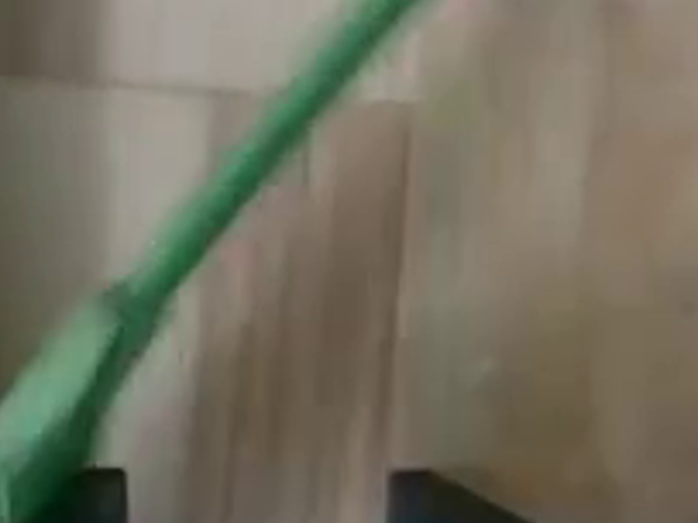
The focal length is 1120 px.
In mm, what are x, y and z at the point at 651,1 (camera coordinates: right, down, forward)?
(25, -22, 101)

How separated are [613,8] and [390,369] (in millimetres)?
39

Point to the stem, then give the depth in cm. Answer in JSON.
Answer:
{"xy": [256, 173], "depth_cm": 10.2}

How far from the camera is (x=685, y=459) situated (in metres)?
0.11

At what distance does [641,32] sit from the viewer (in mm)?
101

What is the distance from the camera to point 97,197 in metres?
0.11

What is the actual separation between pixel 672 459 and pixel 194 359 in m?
0.05

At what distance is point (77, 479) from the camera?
100 millimetres

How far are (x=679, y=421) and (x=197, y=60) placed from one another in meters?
0.06

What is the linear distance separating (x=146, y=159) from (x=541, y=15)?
0.04 meters

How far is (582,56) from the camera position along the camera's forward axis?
0.338 feet

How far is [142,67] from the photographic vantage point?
109 millimetres

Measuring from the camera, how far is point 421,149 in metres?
0.11

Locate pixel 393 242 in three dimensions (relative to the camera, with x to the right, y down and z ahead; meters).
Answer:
(0.004, -0.002, 0.110)

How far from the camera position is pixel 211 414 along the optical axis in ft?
0.38
